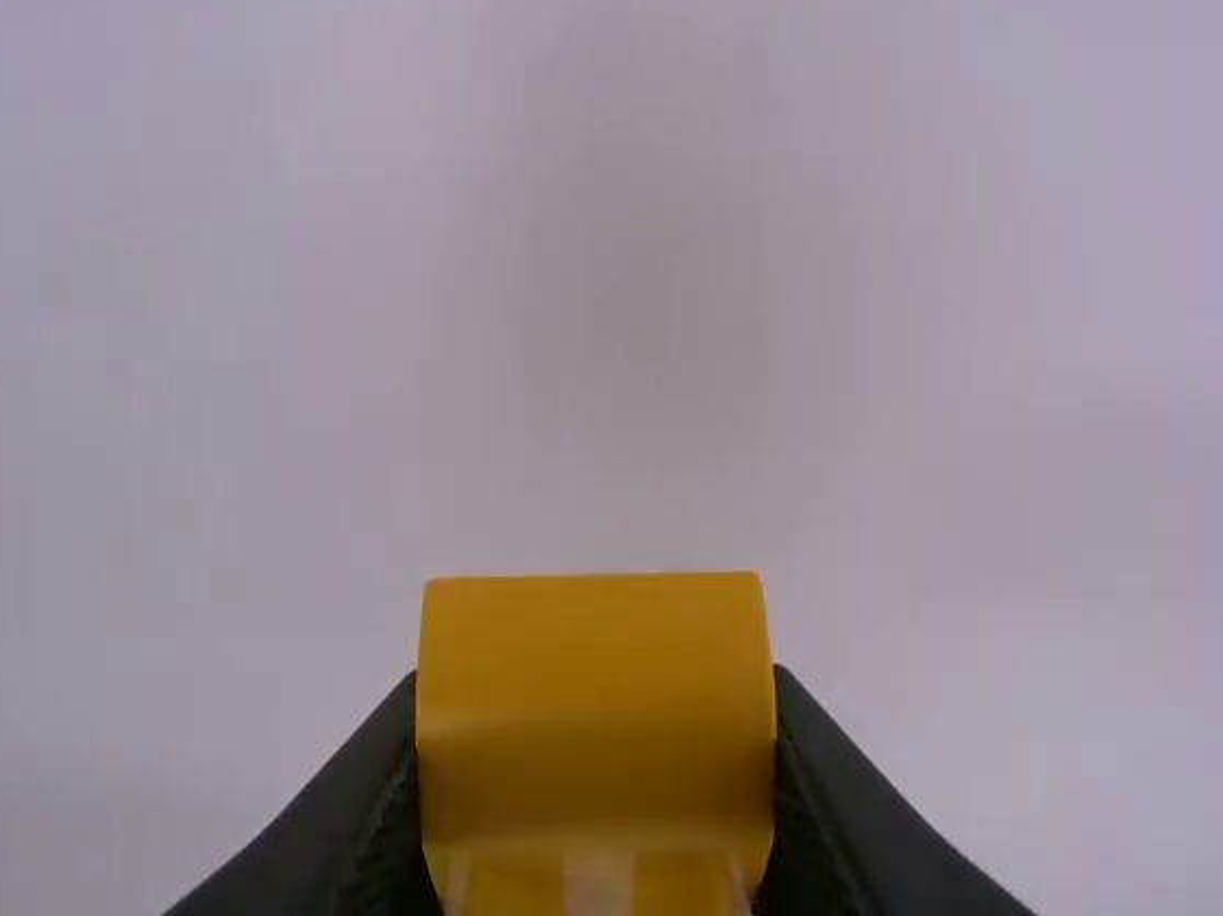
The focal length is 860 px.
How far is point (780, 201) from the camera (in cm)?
18.9
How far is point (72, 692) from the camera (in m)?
0.234
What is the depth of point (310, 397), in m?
0.204
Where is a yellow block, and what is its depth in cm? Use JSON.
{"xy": [597, 708], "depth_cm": 7.8}
